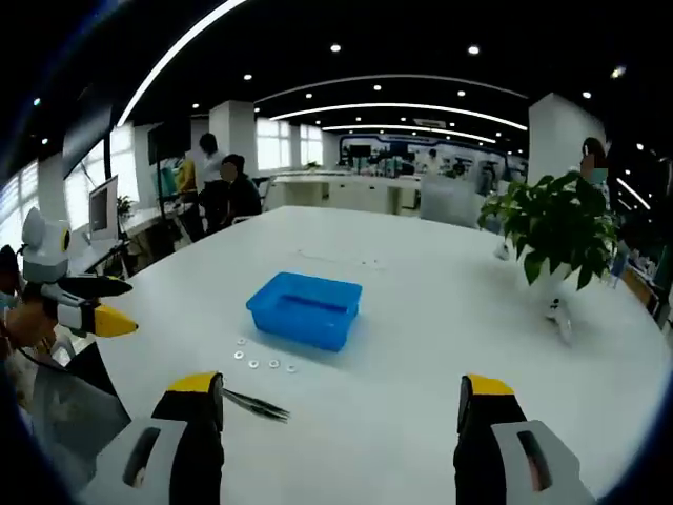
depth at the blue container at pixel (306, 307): 37.2 cm
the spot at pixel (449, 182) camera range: 135.1 cm
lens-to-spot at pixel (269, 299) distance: 35.8 cm
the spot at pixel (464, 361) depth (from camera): 26.5 cm
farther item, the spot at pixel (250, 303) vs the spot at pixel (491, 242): The spot at pixel (491, 242)
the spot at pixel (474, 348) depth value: 28.2 cm
